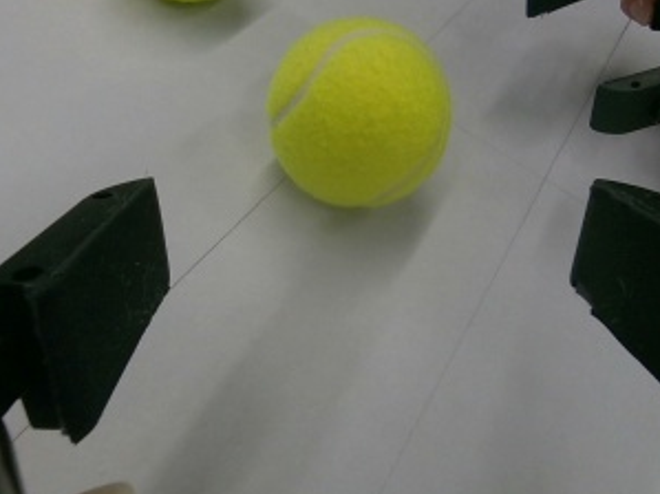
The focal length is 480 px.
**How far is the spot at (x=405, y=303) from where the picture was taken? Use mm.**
Estimated at 178 millimetres.

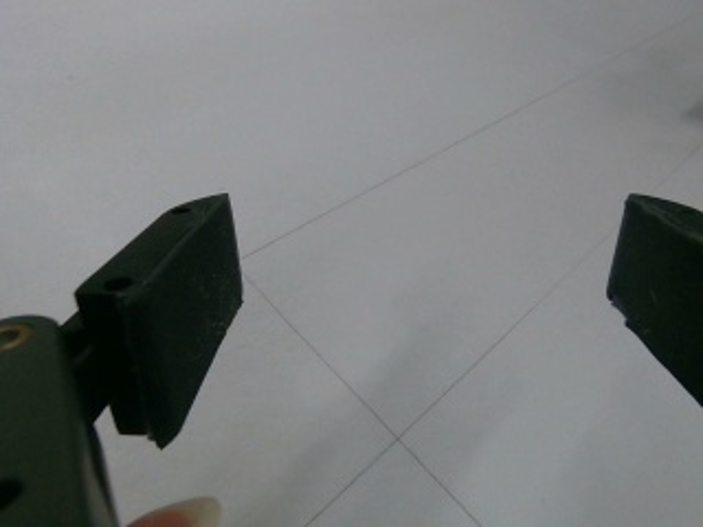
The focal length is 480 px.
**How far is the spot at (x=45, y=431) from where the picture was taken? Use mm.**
Estimated at 54 millimetres.

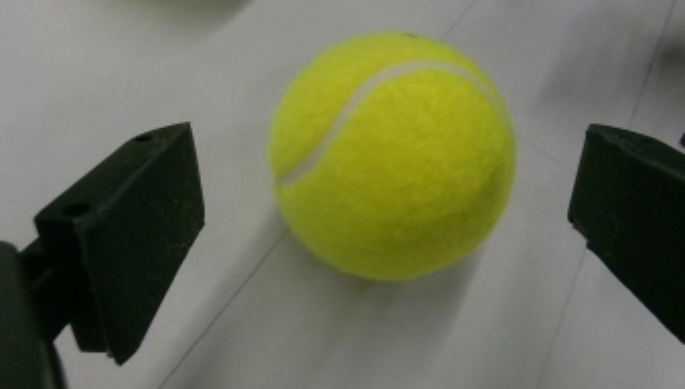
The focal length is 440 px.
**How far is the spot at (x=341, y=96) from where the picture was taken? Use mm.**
Estimated at 98 millimetres.

